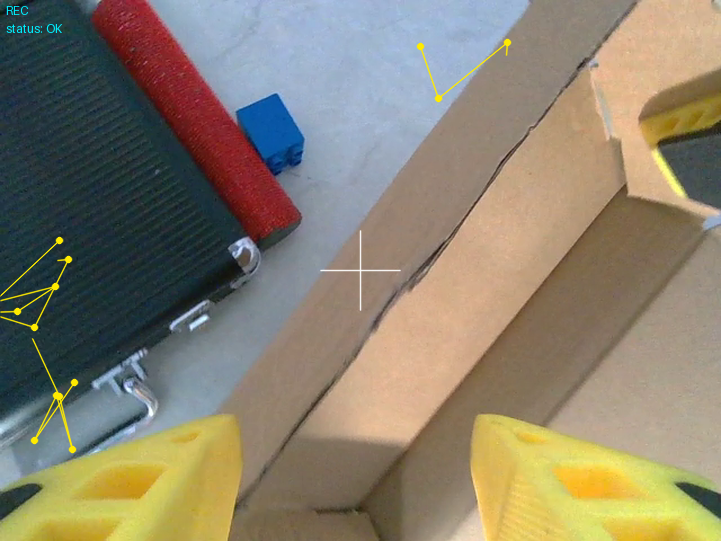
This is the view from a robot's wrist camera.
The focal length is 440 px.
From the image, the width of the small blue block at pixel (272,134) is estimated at 1.3 inches.
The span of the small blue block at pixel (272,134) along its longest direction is 1.9 inches.
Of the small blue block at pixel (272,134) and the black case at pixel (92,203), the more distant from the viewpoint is the small blue block.
